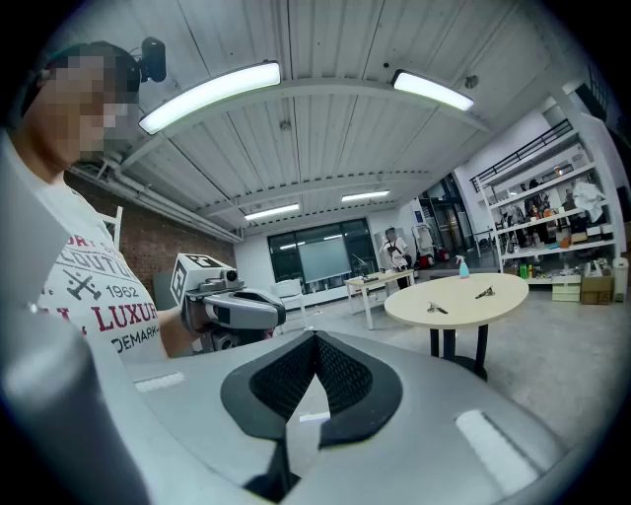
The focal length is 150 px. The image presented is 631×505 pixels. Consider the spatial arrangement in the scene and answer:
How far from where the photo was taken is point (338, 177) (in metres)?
2.90

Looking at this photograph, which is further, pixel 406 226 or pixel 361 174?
pixel 406 226

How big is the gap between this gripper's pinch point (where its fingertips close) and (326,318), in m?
3.37

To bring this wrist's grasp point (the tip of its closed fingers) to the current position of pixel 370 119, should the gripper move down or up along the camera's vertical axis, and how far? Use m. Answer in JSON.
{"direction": "up", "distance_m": 1.847}

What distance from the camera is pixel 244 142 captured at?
1.57 m

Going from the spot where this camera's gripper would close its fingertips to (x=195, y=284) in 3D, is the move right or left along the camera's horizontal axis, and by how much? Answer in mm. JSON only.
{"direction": "left", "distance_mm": 159}

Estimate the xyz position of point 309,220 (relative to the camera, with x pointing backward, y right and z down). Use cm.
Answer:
(-465.5, -22.6, -99.8)

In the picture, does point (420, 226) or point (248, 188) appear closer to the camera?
point (248, 188)

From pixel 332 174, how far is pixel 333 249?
254.6cm

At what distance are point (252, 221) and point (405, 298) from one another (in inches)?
164.96

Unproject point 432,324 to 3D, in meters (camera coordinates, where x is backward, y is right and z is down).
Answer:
(-0.538, 0.529, 0.329)

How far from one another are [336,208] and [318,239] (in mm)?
1133

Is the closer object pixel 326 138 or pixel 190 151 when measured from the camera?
pixel 190 151

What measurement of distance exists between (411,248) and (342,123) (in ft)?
15.15

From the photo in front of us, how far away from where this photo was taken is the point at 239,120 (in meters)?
1.24

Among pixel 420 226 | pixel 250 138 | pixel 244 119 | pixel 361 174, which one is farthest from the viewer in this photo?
pixel 420 226

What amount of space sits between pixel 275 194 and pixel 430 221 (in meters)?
5.90

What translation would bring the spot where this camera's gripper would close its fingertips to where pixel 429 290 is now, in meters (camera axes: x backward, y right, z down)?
(-0.904, 0.916, 0.257)

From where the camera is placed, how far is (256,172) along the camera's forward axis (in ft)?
7.29

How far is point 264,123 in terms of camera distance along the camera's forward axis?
1.40m

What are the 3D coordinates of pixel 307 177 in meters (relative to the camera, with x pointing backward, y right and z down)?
(-2.702, -0.176, -1.450)

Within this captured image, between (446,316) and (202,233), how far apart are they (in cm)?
415.1

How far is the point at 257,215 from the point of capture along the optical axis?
9.877ft

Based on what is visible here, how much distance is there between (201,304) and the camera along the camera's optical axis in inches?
6.15

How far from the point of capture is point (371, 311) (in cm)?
293.4

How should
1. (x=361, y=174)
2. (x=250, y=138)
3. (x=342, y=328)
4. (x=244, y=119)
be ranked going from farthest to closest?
(x=361, y=174) → (x=342, y=328) → (x=250, y=138) → (x=244, y=119)

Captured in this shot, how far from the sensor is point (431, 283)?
1174 mm
